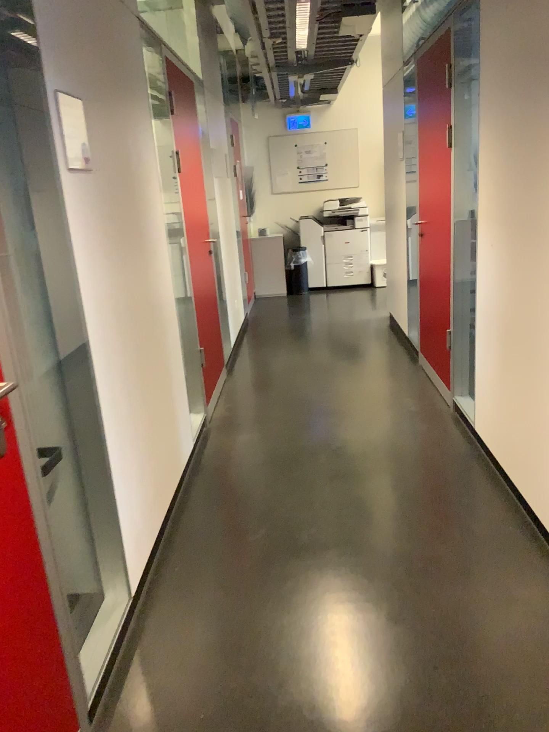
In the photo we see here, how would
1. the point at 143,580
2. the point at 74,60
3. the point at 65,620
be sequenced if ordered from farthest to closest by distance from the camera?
the point at 143,580, the point at 74,60, the point at 65,620

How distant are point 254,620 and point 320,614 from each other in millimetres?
222

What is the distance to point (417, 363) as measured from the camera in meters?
4.62

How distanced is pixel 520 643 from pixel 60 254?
1.80 metres

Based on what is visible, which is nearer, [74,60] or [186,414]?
[74,60]

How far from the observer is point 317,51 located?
448 centimetres

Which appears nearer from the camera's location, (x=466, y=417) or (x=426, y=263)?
(x=466, y=417)

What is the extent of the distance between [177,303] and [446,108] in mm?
1899

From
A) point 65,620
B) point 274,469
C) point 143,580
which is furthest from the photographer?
point 274,469

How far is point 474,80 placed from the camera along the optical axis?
9.31ft

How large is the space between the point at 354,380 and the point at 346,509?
5.82ft

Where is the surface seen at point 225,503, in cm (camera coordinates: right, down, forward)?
(-22, 68, 284)

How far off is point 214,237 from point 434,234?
5.12ft

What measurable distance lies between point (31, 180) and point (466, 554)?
1.98m

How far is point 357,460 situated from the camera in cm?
313

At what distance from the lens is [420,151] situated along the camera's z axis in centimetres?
402

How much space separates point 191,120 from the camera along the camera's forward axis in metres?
4.04

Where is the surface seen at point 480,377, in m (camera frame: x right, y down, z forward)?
(0.94, 0.09, 2.77)

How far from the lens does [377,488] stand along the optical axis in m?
2.84

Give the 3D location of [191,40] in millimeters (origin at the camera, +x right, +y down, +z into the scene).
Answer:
(-562, -2186, 4180)

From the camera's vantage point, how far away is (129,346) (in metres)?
2.29

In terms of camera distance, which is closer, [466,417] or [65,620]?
[65,620]

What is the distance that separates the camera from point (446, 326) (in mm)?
3646
